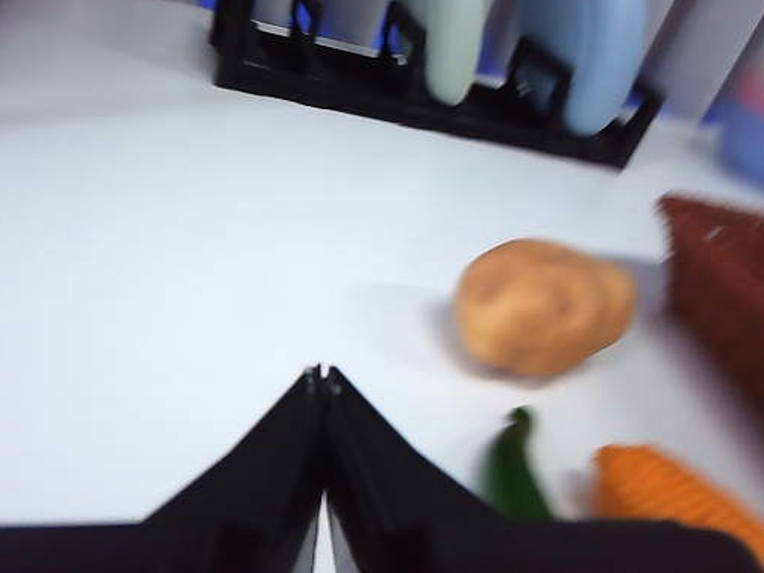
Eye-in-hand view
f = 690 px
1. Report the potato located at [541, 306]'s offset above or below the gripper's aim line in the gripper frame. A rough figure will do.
Down: 6 cm.
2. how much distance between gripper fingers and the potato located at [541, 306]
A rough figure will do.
19 cm.
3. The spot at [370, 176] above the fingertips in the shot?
Yes.
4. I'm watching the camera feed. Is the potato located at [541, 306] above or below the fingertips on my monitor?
Above.
